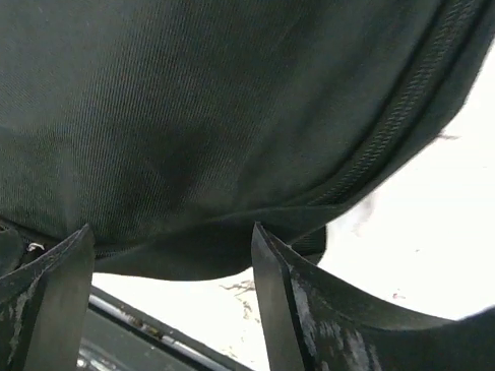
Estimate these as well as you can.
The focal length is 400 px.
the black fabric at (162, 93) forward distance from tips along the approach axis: 3.9 cm
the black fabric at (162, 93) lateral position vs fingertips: left 0.3 cm
